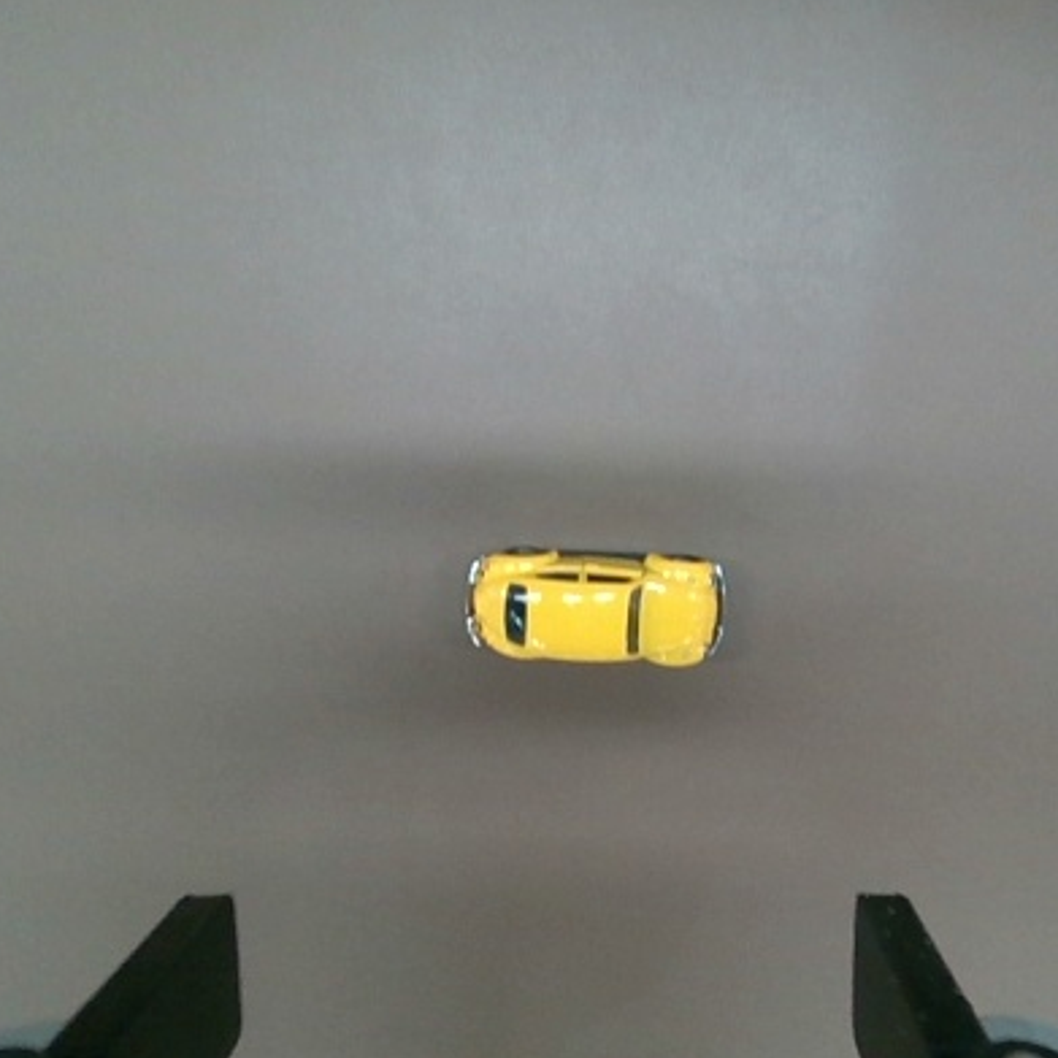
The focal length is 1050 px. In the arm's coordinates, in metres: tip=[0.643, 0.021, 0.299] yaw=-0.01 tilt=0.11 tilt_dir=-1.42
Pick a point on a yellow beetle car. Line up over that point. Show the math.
Yellow beetle car: pixel (566, 604)
Spot straight below the gripper: (578, 526)
Error right in the image ~ -0.005 m
Error up in the image ~ -0.026 m
Image right, in the arm's axes = (cos(yaw), sin(yaw)) = (cos(-0.01), sin(-0.01)) = (1.000, -0.010)
Image up, in the arm's axes = (-sin(yaw), cos(yaw)) = (0.010, 1.000)
Move = error right * image right + error up * image up = -0.005 * (1.000, -0.010) + (-0.026) * (0.010, 1.000) = (-0.005, -0.026) m
New position = tip + move = (0.643, 0.021) + (-0.005, -0.026) = (0.638, -0.005) m
Distance to move = sqrt((-0.005)**2 + (-0.026)**2) = 0.026 m
Lined up already (within 0.02 m)? 0.026 >= 0.02, so no
